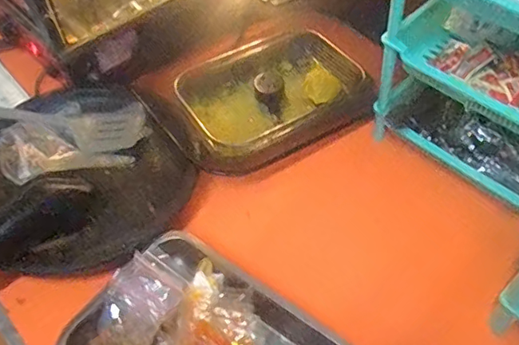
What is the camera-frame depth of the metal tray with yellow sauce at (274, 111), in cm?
88.7
